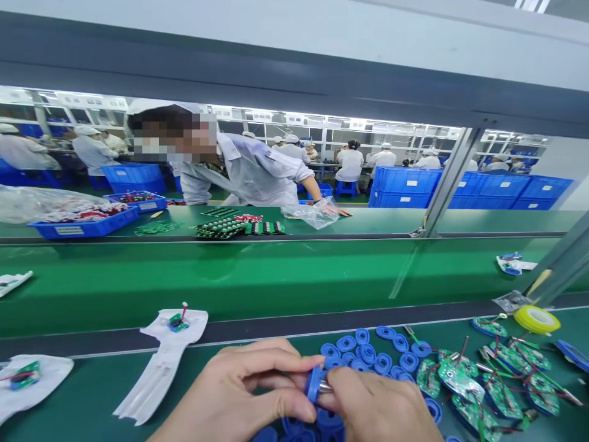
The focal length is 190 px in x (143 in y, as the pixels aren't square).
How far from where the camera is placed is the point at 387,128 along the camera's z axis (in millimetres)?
3751

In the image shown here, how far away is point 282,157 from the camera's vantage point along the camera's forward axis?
2.858 feet

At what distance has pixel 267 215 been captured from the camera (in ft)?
2.77

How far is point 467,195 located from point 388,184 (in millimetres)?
964

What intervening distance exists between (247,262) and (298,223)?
1.637ft

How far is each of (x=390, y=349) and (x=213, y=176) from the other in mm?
1058

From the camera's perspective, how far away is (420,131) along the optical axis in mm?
3322

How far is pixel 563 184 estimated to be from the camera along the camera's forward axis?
1746 millimetres

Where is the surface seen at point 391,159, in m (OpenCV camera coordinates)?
(1.651, -1.406, 3.007)

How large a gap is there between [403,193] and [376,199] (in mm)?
305

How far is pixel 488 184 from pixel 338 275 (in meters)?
2.26

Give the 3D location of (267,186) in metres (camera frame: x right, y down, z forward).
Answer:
(-0.135, -0.240, 1.067)

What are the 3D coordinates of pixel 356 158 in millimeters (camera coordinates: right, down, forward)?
(1020, -1365, 2978)

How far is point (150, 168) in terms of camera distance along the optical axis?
3575 millimetres

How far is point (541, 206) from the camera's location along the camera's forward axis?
200.1 centimetres

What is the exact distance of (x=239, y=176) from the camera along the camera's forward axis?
38.08 inches

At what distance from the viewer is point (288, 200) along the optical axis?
120.9cm
